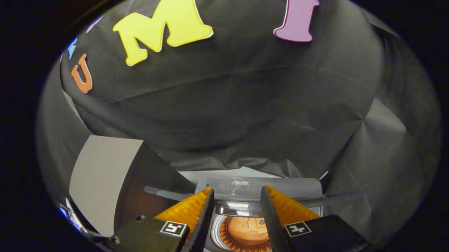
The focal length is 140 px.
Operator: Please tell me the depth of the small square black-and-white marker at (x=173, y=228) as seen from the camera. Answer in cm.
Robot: roughly 5.6 cm
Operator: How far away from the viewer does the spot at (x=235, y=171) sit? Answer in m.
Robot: roughly 1.158 m
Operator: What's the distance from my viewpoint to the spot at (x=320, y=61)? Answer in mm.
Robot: roughly 348 mm
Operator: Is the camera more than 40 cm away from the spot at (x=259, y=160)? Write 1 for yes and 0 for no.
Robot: 1
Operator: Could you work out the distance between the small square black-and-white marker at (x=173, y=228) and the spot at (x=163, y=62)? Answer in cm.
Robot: roughly 49.5 cm
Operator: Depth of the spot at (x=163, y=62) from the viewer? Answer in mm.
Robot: roughly 387 mm
